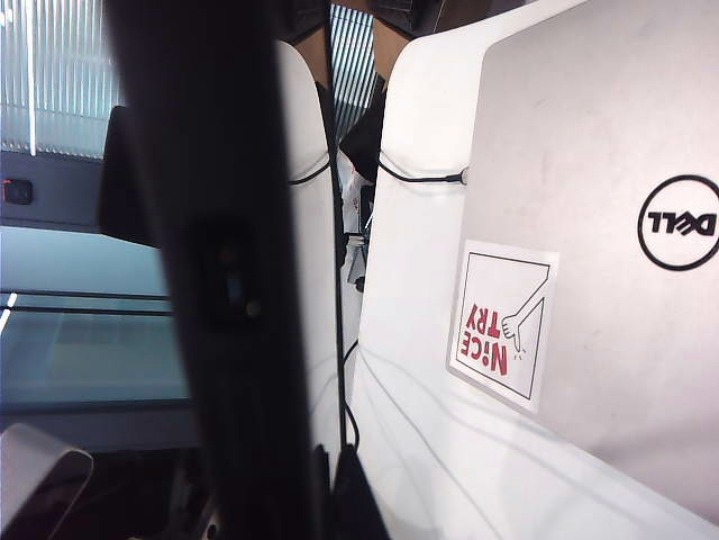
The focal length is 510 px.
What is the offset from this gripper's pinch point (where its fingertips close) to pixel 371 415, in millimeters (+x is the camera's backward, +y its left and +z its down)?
(-425, -14, 113)

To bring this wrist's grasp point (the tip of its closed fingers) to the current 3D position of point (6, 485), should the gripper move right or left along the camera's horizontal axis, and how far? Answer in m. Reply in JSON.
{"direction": "left", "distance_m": 0.095}

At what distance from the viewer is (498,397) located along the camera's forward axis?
315 millimetres

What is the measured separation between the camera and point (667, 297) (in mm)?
218

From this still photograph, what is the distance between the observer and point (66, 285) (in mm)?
3035

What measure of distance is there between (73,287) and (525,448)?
3.29 meters

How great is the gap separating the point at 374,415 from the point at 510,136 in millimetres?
313

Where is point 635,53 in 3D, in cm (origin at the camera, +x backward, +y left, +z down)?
(-23.9, -12.5, -10.0)

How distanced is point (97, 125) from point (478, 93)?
7.355 feet

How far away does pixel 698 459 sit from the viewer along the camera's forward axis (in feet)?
0.66

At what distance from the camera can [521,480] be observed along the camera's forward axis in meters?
0.32

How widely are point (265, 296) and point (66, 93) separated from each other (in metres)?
2.47

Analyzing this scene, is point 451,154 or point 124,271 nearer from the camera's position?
point 451,154

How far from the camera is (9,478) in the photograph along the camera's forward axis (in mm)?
147

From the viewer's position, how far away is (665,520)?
230 millimetres

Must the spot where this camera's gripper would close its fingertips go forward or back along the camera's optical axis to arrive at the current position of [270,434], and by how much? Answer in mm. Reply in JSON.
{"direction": "back", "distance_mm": 28}

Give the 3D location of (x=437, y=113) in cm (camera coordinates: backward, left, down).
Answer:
(-44.3, -6.2, -13.4)

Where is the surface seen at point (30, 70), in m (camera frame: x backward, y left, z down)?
(-2.011, 1.319, -0.779)

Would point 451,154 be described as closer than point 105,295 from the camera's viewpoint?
Yes

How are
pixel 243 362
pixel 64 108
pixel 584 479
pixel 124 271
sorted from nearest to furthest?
pixel 243 362 → pixel 584 479 → pixel 64 108 → pixel 124 271

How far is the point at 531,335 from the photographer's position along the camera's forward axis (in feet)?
0.95

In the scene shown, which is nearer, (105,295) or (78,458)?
(78,458)

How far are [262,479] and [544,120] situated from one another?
0.905 feet

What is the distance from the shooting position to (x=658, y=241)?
0.732ft

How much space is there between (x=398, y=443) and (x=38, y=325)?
3.36 m

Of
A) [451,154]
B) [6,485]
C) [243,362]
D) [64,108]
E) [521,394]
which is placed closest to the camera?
[243,362]

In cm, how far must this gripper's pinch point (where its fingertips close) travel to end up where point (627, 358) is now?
18.9
